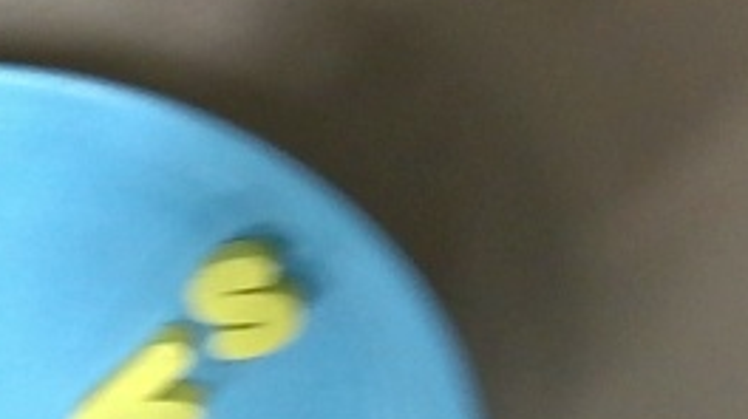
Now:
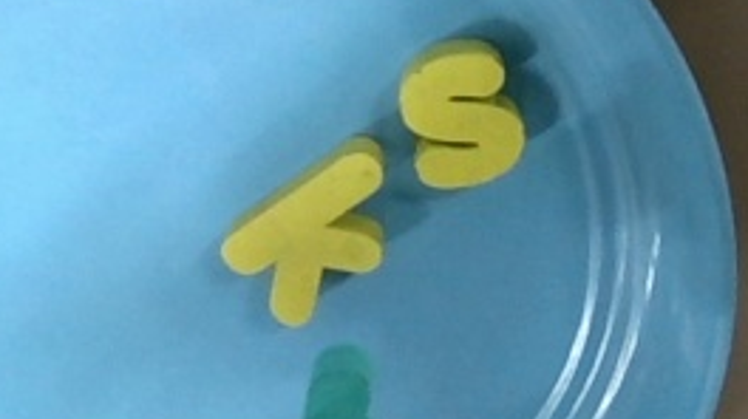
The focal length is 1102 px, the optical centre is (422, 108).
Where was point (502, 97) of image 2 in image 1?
[274, 286]
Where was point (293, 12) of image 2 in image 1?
[96, 239]
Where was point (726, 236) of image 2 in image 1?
[454, 386]
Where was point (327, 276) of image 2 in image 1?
out of view
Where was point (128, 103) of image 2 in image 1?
out of view
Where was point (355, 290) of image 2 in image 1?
out of view
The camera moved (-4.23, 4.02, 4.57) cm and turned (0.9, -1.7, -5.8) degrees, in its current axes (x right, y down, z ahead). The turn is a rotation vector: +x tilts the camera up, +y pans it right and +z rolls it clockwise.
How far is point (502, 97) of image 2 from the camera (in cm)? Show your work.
Match in image 1: (274, 286)
Lens distortion: small
With the camera's turn undone = (274, 286) rotated by (-0.9, 1.7, 5.8) degrees = (289, 289)
Disparity in x = 289 - 502 = -213 px
Pixels from centre = 289 - 422 = -133 px
Depth = (focal length * move right - pixels from centre * move ahead) / disparity = (1102 * (-4.23) - (-133) * 4.57) / (-213) = (-4661.46 - (-607.81)) / (-213) = -4053.65 / (-213) = 19.0 cm
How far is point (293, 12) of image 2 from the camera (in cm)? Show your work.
Match in image 1: (96, 239)
Lens distortion: small
With the camera's turn undone = (96, 239) rotated by (-0.9, 1.7, 5.8) degrees = (118, 224)
Disparity in y = 224 - 12 = 212 px
Pixels from centre = 224 - 108 = 116 px
Depth = (focal length * move down - pixels from centre * move ahead) / disparity = (1102 * 4.02 - 116 * 4.57) / 212 = (4430.04 - 530.12) / 212 = 3899.92 / 212 = 18.4 cm
